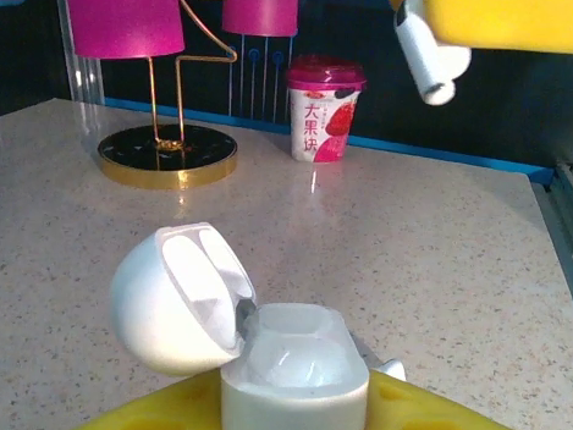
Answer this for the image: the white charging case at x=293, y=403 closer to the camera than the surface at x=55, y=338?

yep

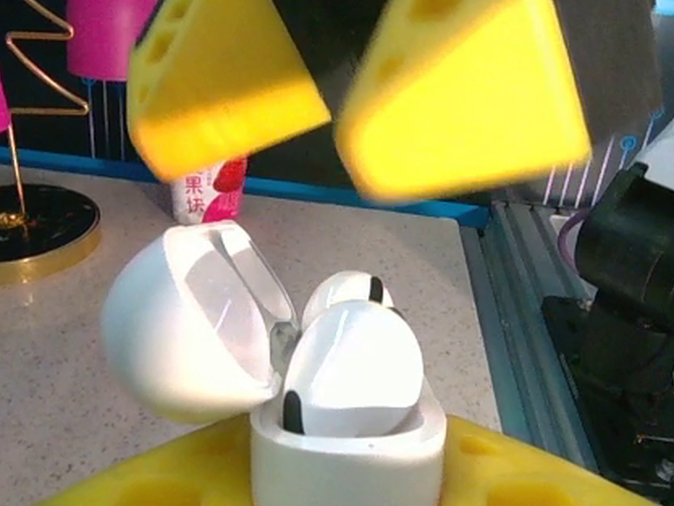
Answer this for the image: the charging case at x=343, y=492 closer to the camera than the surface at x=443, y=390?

yep

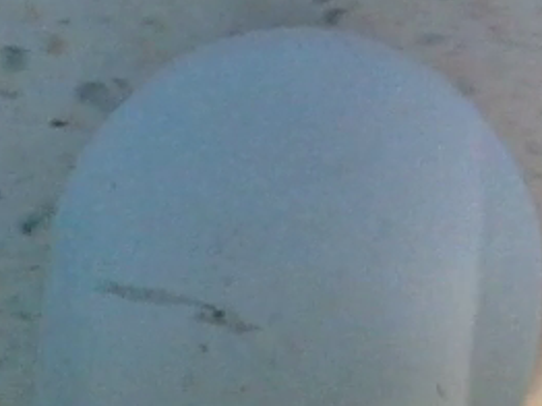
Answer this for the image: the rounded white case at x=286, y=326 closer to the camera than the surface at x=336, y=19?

yep

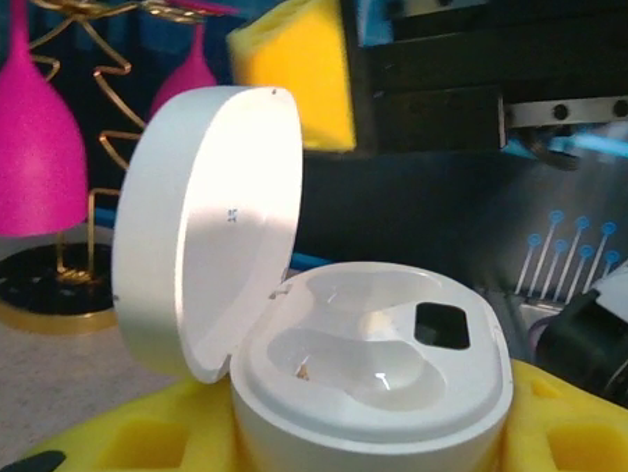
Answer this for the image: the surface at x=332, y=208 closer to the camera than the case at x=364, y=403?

nope

